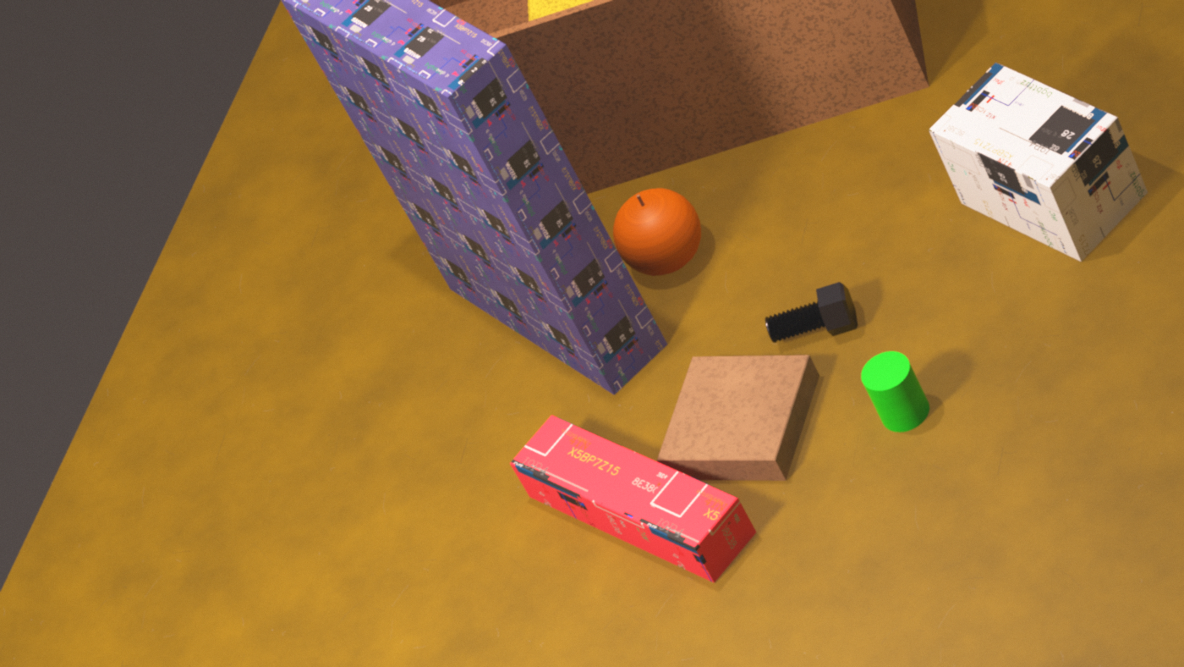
Find the depth of pixel (538, 426). [m] Roughly is fine. Maybe 3.0 metres.
The bolt at (816, 315) is less than 4 metres from camera, true? Return a boolean. True
Please compare pixel (49, 68) and the box at (1038, 161) and say which is nearer to the camera. The box at (1038, 161) is closest.
